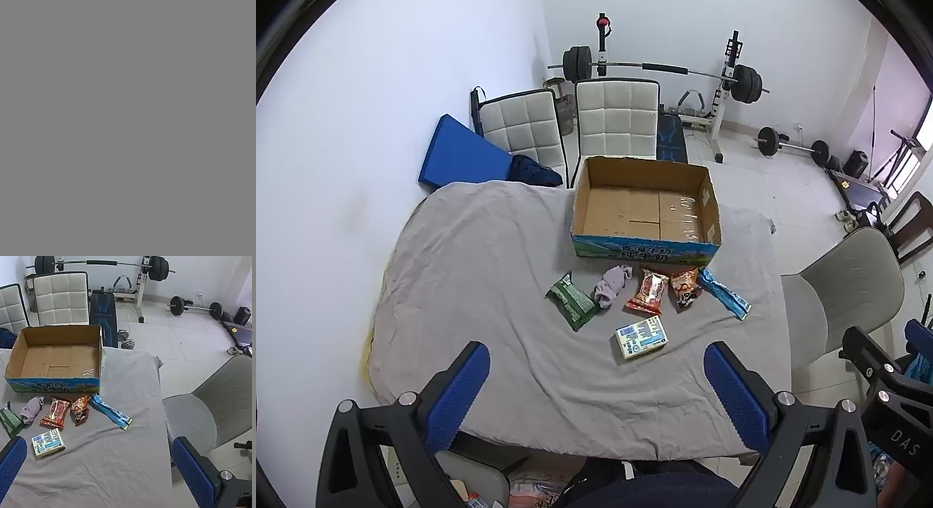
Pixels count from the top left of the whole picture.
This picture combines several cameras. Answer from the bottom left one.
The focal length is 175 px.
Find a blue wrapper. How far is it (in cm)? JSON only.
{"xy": [110, 411], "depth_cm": 50.1}
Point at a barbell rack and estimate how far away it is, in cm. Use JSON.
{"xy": [102, 263], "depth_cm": 130.5}
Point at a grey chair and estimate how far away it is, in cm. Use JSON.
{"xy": [227, 399], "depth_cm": 61.9}
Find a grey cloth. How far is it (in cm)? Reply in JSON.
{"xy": [114, 463], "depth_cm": 42.9}
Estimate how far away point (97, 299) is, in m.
1.560
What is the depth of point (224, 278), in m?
1.434
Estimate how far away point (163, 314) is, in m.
1.811
